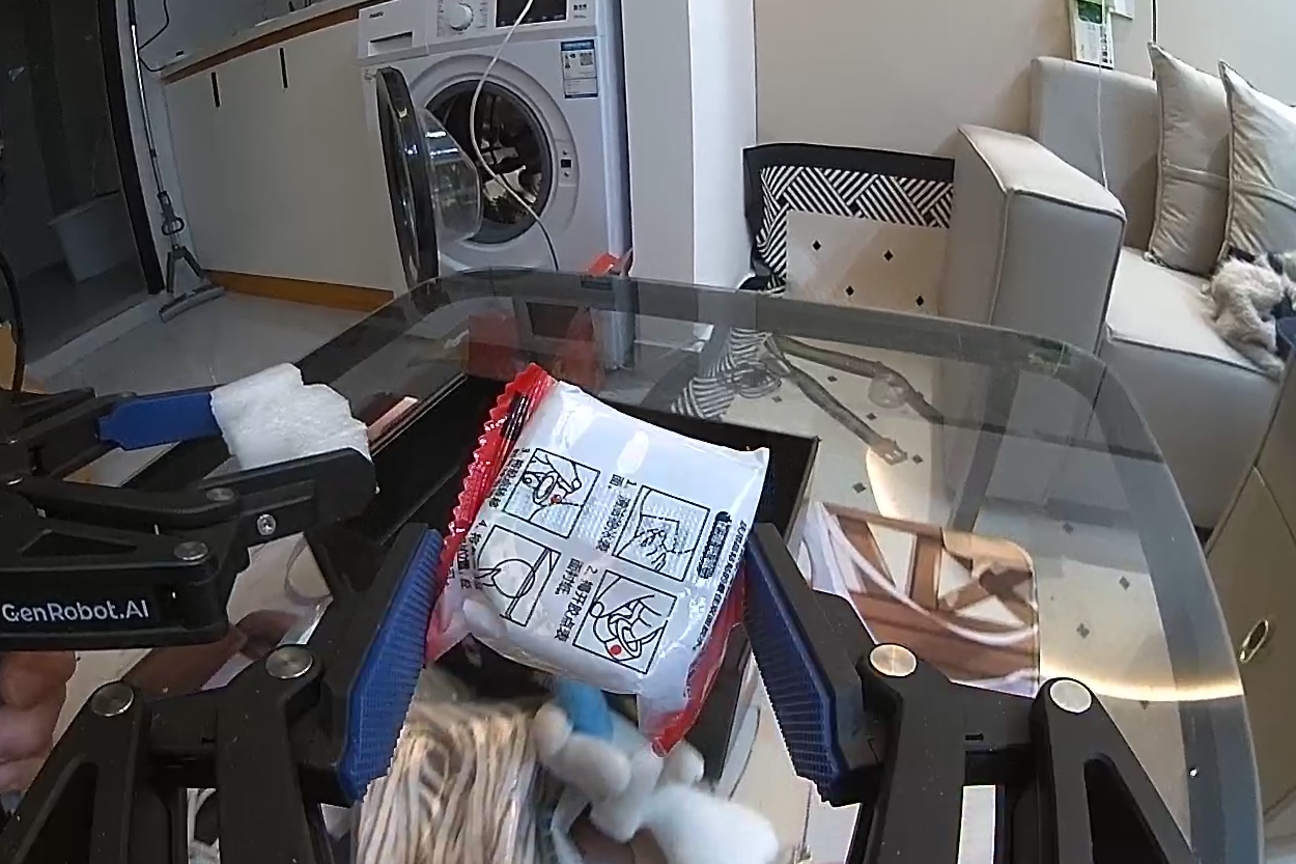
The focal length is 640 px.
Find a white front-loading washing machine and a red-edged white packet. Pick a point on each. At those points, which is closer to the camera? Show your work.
White front-loading washing machine: pixel (544, 139), depth ≈ 116.1 cm
Red-edged white packet: pixel (596, 536), depth ≈ 10.5 cm
Compare the depths: 10.5 < 116.1
Closer to the camera: red-edged white packet
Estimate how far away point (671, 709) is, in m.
0.09
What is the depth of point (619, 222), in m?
1.23
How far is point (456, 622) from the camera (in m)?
0.10
